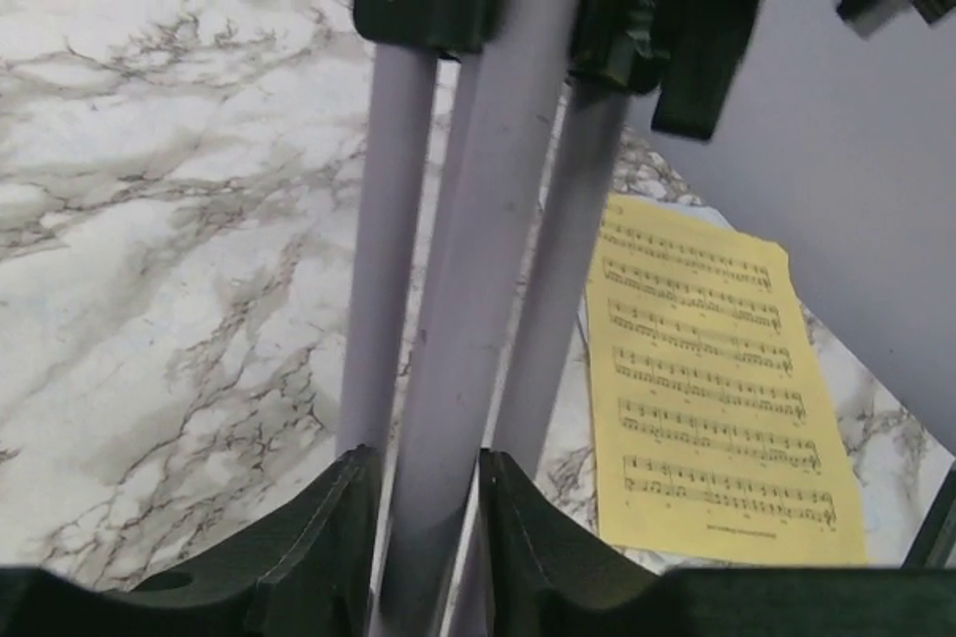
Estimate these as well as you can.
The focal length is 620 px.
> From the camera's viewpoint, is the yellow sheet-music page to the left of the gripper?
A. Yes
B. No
B.
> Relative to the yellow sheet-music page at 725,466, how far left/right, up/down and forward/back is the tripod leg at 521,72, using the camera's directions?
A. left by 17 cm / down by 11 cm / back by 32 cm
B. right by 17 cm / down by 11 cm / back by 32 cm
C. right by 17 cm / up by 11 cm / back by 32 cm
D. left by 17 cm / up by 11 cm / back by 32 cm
D.
